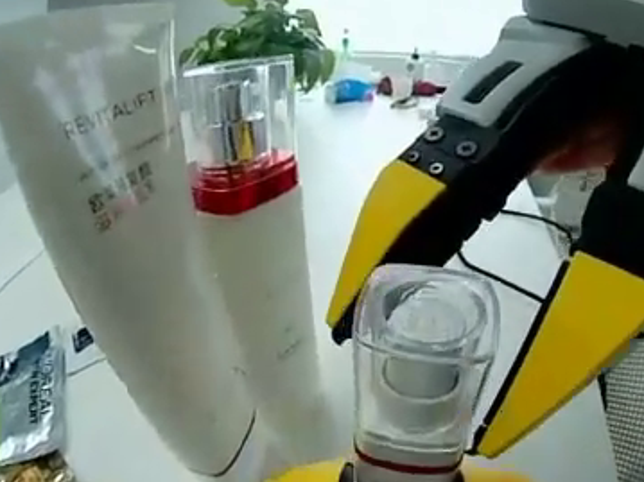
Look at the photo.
the tall white tube at pixel (x=126, y=224) vs the potted plant at pixel (x=262, y=36) farther - the potted plant
relative depth the spot at pixel (x=621, y=477) wrt the spot at pixel (x=133, y=206) - 4.1cm
extra camera distance the spot at pixel (x=332, y=448) compared to the spot at pixel (x=463, y=359) - 10.1cm
front-most of the spot at pixel (x=248, y=271), the spot at pixel (x=601, y=414) - the spot at pixel (x=248, y=271)
the spot at pixel (x=291, y=285) depth estimate - 14.9cm
